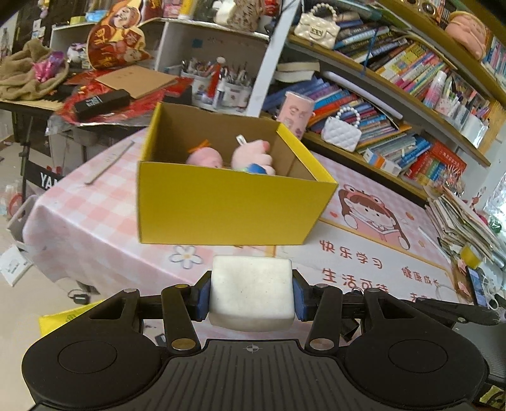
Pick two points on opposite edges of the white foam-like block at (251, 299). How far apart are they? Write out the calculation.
Physical size ~ 4.4 cm
Edges: (251, 332), (253, 256)
Apparent size = sqrt((253 - 251)**2 + (332 - 256)**2) = 76 px
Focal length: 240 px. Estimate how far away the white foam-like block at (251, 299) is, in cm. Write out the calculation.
Depth = focal length * physical size / apparent size = 240 * 4.4 / 76 = 13.9 cm
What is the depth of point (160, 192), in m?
0.23
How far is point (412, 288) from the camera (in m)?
0.37
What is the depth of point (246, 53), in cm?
81.8
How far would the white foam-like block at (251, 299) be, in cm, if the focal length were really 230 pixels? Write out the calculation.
Depth = focal length * physical size / apparent size = 230 * 4.4 / 76 = 13.3 cm
